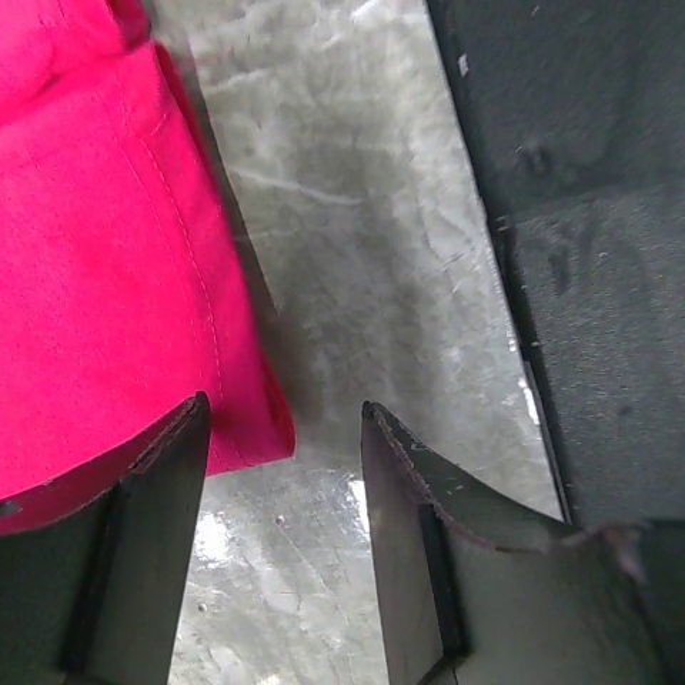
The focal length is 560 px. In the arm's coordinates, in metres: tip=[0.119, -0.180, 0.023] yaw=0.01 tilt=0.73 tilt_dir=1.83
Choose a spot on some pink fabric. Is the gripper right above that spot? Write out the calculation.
Pink fabric: pixel (49, 293)
Going straight down, the gripper lands at: (299, 396)
Offset right in the picture ~ -0.077 m
Offset up in the picture ~ 0.029 m
Picture right, in the arm's axes = (cos(yaw), sin(yaw)) = (cos(0.01), sin(0.01)) = (1.000, 0.010)
Picture up, in the arm's axes = (-sin(yaw), cos(yaw)) = (-0.010, 1.000)
Move = offset right * picture right + offset up * picture up = -0.077 * (1.000, 0.010) + 0.029 * (-0.010, 1.000) = (-0.077, 0.028) m
Target = tip + move = (0.119, -0.180) + (-0.077, 0.028) = (0.042, -0.152) m
Length of the move = sqrt((-0.077)**2 + 0.028**2) = 0.082 m
Lined up (within 0.02 m)? 0.082 >= 0.02, so no
